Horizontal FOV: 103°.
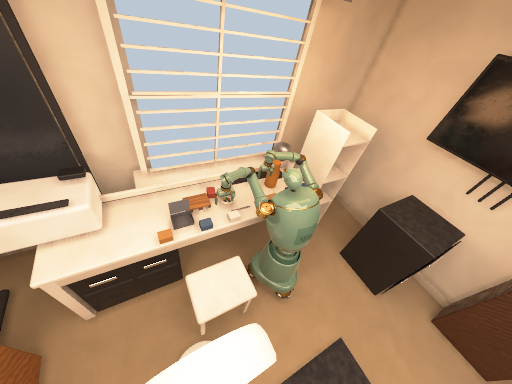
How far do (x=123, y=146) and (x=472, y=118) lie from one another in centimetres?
289.9

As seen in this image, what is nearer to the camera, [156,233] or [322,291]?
[156,233]

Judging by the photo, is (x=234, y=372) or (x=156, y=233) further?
(x=156, y=233)

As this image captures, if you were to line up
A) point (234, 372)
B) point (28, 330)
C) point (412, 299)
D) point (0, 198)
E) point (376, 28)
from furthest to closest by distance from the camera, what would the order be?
point (412, 299) > point (376, 28) > point (28, 330) > point (0, 198) > point (234, 372)

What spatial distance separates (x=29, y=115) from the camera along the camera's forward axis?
121.1 centimetres

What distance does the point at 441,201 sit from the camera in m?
2.086

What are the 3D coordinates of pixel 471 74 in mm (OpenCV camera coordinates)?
(1816, -990, 1718)

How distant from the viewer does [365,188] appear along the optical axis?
2794mm

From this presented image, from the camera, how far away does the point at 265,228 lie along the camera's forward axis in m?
2.581

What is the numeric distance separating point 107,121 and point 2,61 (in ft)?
1.790

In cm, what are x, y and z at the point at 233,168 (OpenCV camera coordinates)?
(-23.6, -24.7, 214.3)

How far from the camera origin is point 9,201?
1161 mm

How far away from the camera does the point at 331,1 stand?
169.8cm

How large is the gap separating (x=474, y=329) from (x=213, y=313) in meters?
2.284

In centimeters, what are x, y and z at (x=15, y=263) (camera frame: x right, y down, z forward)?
(-214.8, 63.9, 182.1)

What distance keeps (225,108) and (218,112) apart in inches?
2.78

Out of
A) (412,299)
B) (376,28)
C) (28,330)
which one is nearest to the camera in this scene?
(28,330)

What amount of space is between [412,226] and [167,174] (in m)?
2.279

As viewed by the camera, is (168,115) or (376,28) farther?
(376,28)

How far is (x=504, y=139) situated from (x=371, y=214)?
146.7 cm

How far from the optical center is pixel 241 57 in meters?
1.558

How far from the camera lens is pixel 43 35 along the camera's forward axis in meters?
1.116

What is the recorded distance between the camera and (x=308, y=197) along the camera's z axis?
141.2 centimetres
